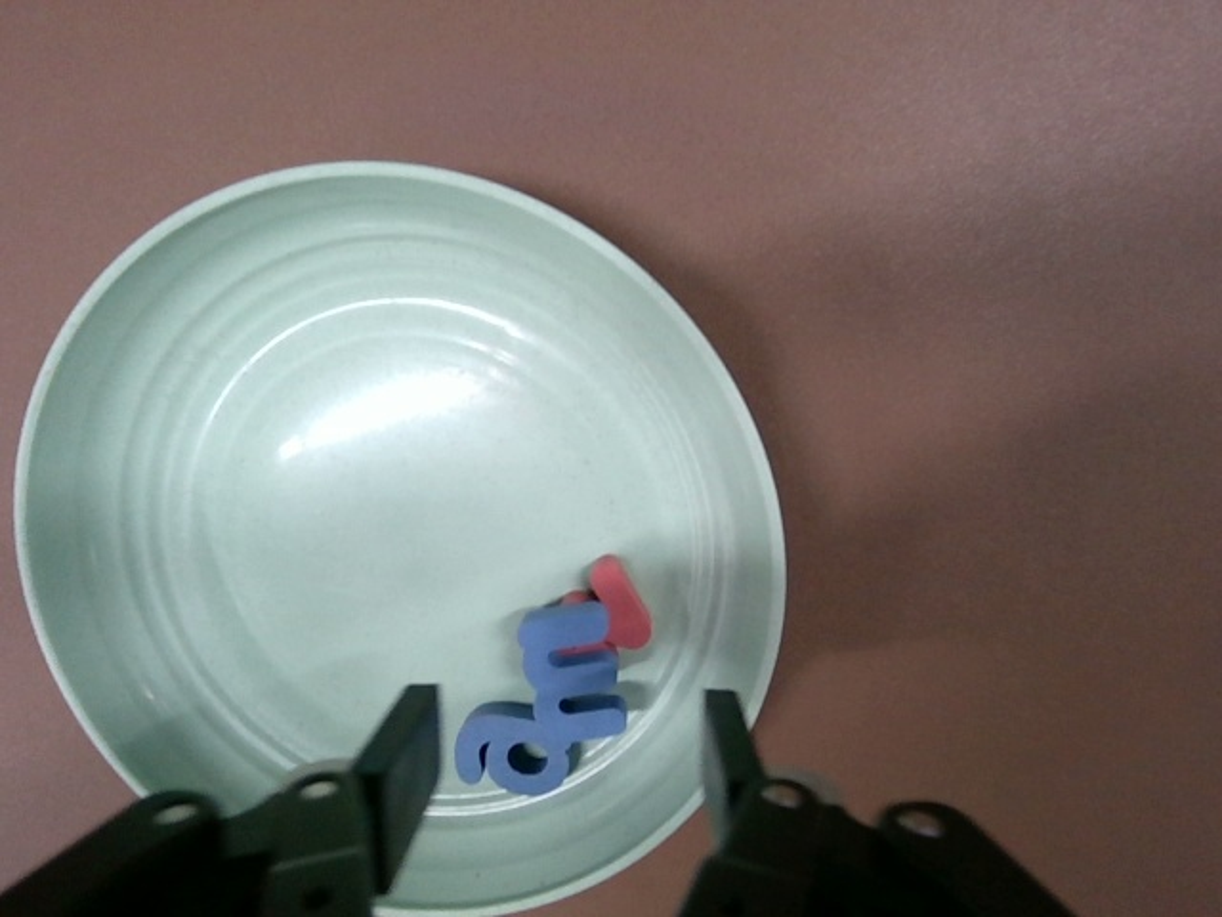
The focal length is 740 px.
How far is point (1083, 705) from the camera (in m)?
0.206
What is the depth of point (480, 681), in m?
0.214
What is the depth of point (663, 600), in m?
0.202
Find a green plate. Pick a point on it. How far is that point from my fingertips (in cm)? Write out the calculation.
Where the fingertips would meet: pixel (570, 746), depth ≈ 16.4 cm
Green plate: pixel (230, 344), depth ≈ 19.8 cm
Ahead = object depth − fingertip depth = 19.8 − 16.4 = 3.4 cm
Right of the fingertips ≈ -9.4 cm
Down from the fingertips ≈ -9.5 cm
Straight-line distance = √(ahead² + right² + down²) = √(3.4² + (-9.4)² + (-9.5)²) = 13.8 cm
